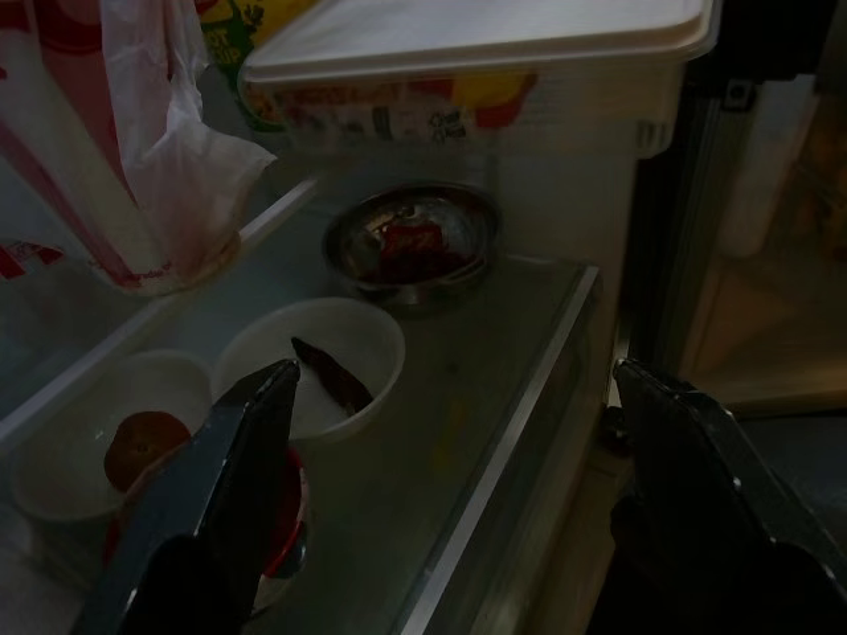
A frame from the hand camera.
Of the two, the white bowl @ (x=351, y=330) and the white container @ (x=498, y=76), the farther is the white bowl.
From the look of it, the dark metal bowl @ (x=466, y=217) is 554 mm from the camera.
The physical width of the dark metal bowl @ (x=466, y=217) comes out to 169 mm.
